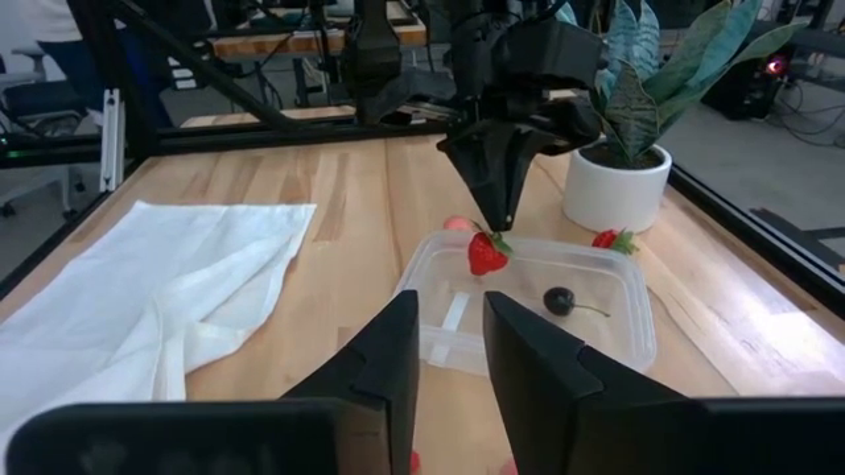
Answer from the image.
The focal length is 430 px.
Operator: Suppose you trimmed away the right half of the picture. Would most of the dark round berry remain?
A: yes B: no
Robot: B
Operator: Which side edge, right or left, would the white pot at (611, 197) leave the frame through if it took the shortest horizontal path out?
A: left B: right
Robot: B
